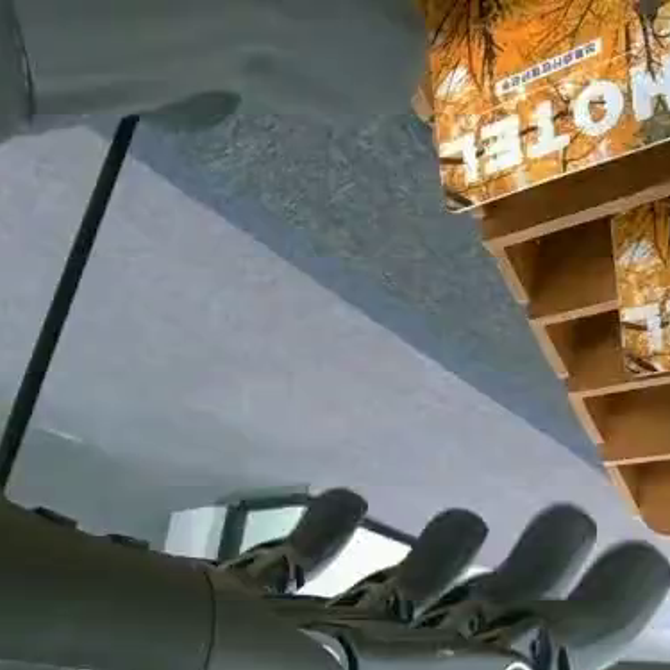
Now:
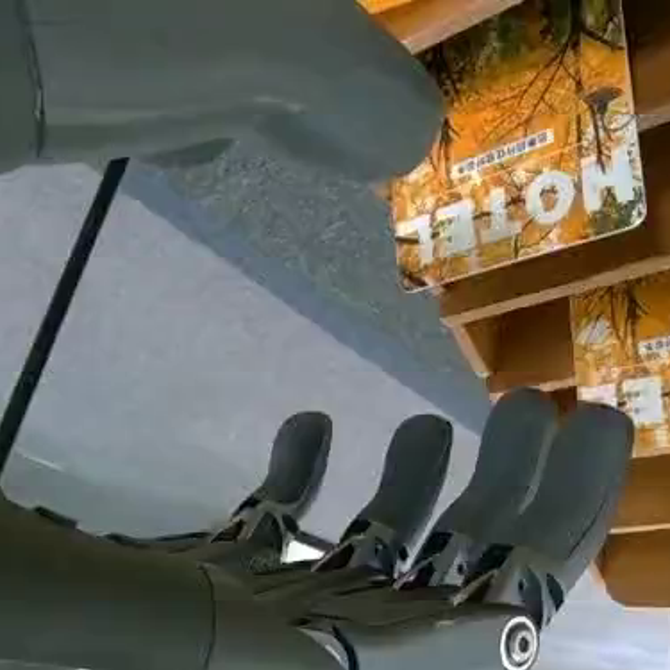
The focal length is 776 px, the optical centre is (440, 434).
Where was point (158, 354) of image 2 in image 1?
[170, 322]
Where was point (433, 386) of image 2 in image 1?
[449, 352]
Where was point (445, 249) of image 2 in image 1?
[491, 167]
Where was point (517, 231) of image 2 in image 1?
[564, 144]
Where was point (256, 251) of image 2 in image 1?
[266, 215]
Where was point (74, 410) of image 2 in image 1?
[87, 380]
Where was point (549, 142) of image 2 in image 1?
[596, 52]
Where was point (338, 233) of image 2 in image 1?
[348, 195]
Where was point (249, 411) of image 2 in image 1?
[261, 379]
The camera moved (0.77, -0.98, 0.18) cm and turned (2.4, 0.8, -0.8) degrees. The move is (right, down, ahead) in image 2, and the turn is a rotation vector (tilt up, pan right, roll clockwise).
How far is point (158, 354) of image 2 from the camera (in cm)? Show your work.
Same point in image 1: (170, 322)
Lens distortion: small
With the camera's turn undone = (170, 322) rotated by (-2.4, -0.8, 0.8) degrees = (161, 351)
Disparity in x = 161 - 158 = 3 px, too small to triangulate
Estimated depth ≈ 201.4 cm
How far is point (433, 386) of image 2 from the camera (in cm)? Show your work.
Same point in image 1: (449, 352)
Lens distortion: small
With the camera's turn undone = (449, 352) rotated by (-2.4, -0.8, 0.8) degrees = (439, 385)
Disparity in x = 439 - 433 = 6 px, too small to triangulate
Estimated depth ≈ 198.0 cm
